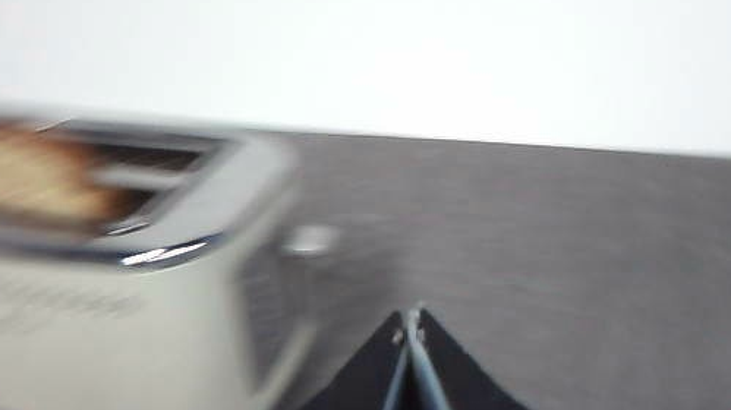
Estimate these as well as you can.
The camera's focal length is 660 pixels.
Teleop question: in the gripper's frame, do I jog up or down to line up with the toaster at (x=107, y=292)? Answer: down
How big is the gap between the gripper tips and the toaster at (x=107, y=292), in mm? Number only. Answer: 300
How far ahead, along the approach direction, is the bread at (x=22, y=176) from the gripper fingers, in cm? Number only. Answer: 27.4
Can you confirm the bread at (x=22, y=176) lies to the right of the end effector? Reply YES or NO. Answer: NO
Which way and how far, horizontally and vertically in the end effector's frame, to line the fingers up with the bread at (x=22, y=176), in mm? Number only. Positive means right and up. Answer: -233, -59
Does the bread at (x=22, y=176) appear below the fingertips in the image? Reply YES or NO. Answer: NO
